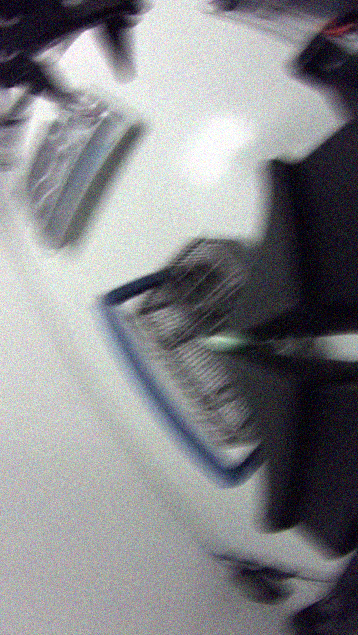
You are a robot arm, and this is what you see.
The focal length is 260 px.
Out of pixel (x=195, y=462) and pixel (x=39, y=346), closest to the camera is pixel (x=195, y=462).
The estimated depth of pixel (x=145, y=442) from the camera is 61.7 cm.
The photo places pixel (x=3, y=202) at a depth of 84.4 cm.
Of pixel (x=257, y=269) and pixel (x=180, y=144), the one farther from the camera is pixel (x=180, y=144).
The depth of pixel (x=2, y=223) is 79.1 cm.
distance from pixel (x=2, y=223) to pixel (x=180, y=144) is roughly 83.1 cm
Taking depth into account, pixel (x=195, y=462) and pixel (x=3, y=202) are 120.6 cm apart.
